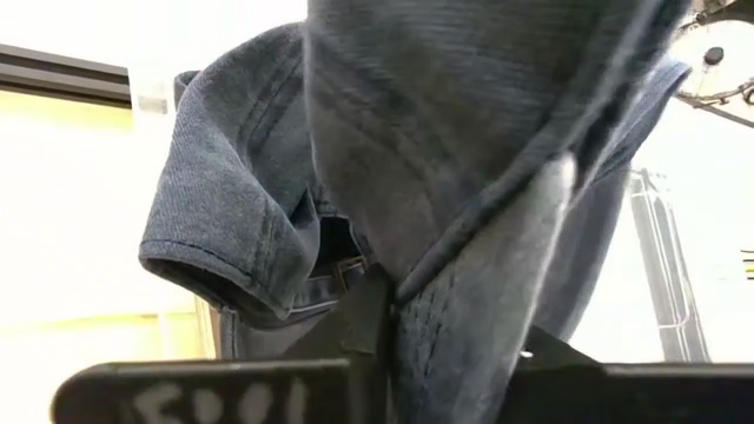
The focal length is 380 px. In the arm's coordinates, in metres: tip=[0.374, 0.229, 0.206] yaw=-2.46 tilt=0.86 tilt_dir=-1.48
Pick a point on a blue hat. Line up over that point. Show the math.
Blue hat: pixel (471, 318)
Going straight down, the gripper lands at: (243, 319)
Offset right in the picture ≈ -0.020 m (as if seen from straight overhead; perspective puts the point's pixel right of the landing spot)
Offset up in the picture ≈ -0.013 m
Picture right, in the arm's axes = (cos(yaw), sin(yaw)) = (cos(-2.46), sin(-2.46)) = (-0.777, -0.630)
Picture up, in the arm's axes = (-sin(yaw), cos(yaw)) = (0.630, -0.777)
Move = offset right × picture right + offset up × picture up = -0.020 × (-0.777, -0.630) + (-0.013) × (0.630, -0.777) = (0.007, 0.023) m
New position = tip + move = (0.374, 0.229) + (0.007, 0.023) = (0.381, 0.252) m
Distance to move = √(0.007² + 0.023²) = 0.024 m
Lined up before moving (within 0.02 m)? 0.024 ≥ 0.02, so no
